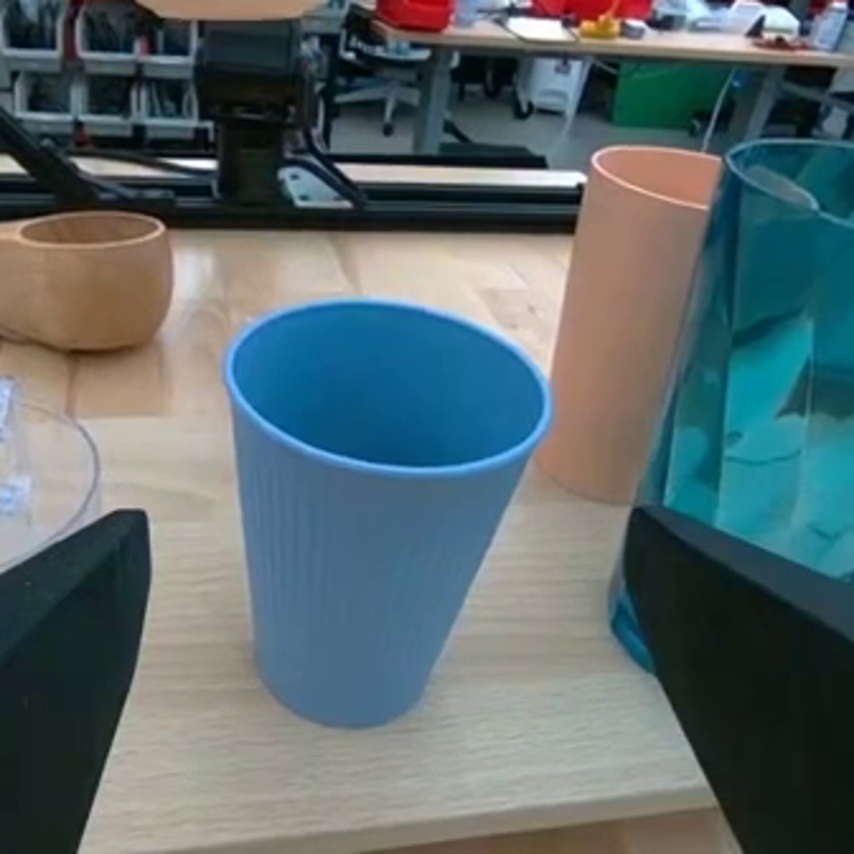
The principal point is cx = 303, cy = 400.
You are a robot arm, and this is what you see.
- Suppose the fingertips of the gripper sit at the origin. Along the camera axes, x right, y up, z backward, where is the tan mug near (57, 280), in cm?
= (-15.1, 8.5, -35.0)
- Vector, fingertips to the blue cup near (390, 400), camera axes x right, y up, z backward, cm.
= (1.4, 1.8, -14.0)
